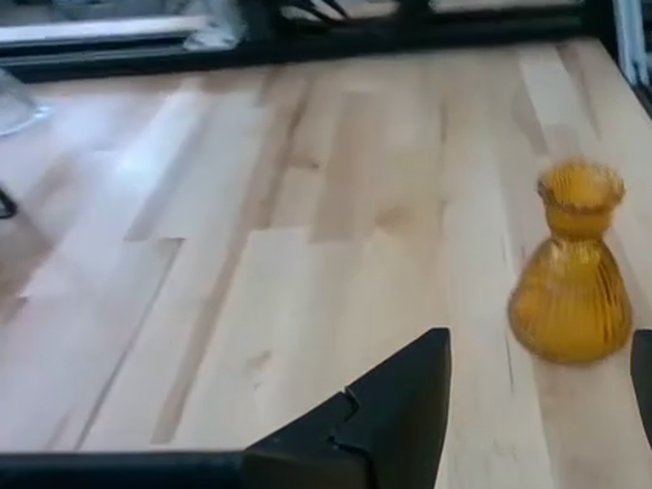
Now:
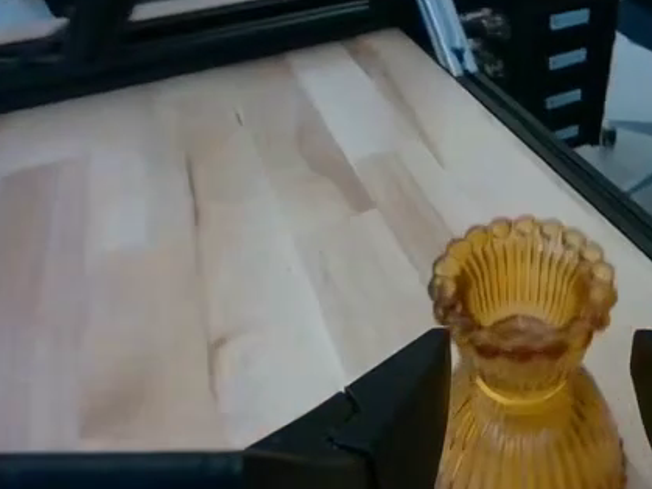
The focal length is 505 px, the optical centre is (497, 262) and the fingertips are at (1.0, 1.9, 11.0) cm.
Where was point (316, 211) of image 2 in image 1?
[513, 148]
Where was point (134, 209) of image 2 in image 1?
[408, 126]
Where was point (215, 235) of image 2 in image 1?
[453, 151]
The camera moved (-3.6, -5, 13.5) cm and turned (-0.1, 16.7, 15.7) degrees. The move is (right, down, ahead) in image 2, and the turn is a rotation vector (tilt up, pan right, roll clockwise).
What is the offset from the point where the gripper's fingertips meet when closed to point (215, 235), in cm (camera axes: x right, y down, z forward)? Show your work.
In image 1: (453, 151)
Lens distortion: small
With the camera's turn undone = (453, 151) rotated by (0.1, -16.7, -15.7) degrees = (266, 180)
Disparity in y = 180 - 235 = -55 px
Pixels from centre = 180 - 262 = -82 px
Depth = (focal length × move down - pixels from centre × move ahead) / disparity = (505 × (-5) - (-82) × 13.5) / (-55) = (-2525 - (-1107)) / (-55) = -1418 / (-55) = 25.8 cm
Right of the camera = (x - centre x) × depth / focal length = (215 - 497) × 25.8 / 505 = -14.4 cm
Down from the camera = (y - centre y) × depth / focal length = (235 - 262) × 25.8 / 505 = -1.4 cm
Offset = (right, down, depth) - fingertips = (-14.4, -1.4, 25.8) - (1.0, 1.9, 11.0) = (-15.4, -3.3, 14.8) cm
Between the fingers? no
